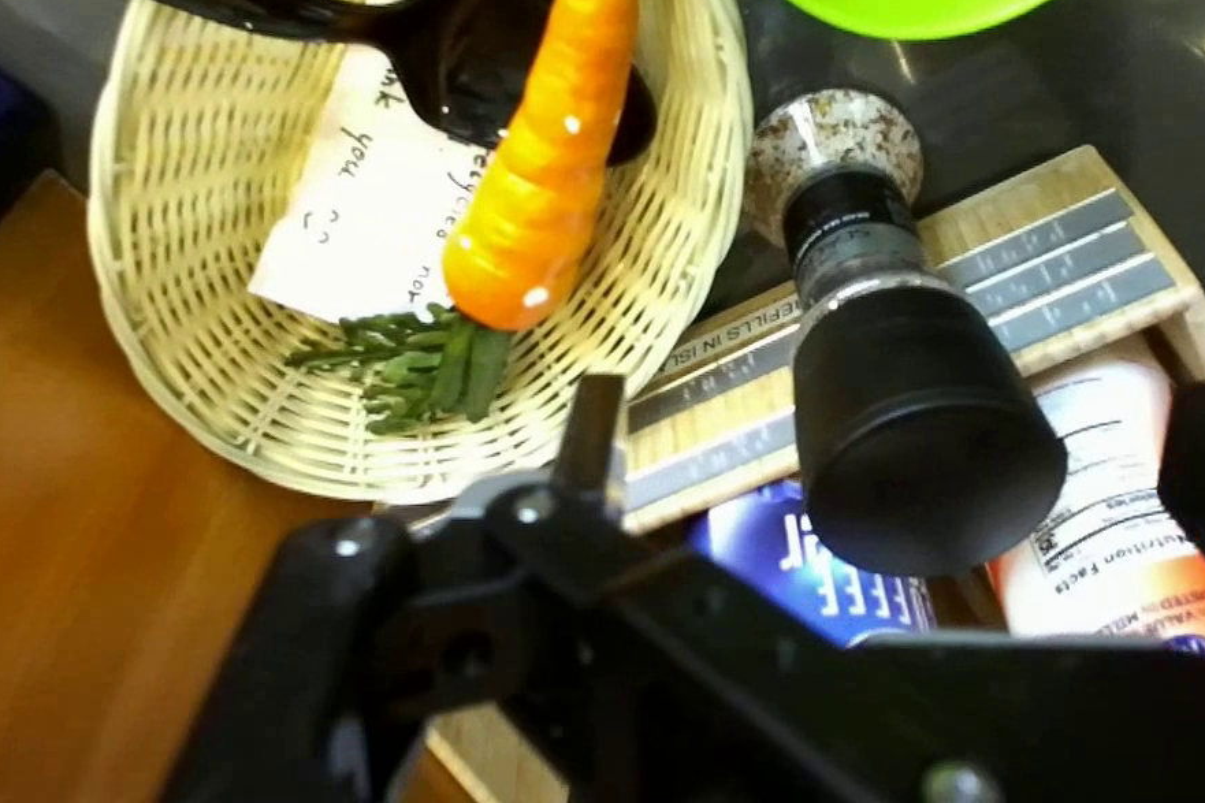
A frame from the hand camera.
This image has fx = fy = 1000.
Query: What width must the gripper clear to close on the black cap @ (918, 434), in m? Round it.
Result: 0.05m
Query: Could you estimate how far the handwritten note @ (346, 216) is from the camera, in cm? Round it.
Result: 32cm
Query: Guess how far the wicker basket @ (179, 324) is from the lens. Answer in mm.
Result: 313mm
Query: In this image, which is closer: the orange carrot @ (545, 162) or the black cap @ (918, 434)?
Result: the black cap
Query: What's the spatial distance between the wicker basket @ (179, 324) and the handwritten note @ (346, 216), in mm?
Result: 60mm
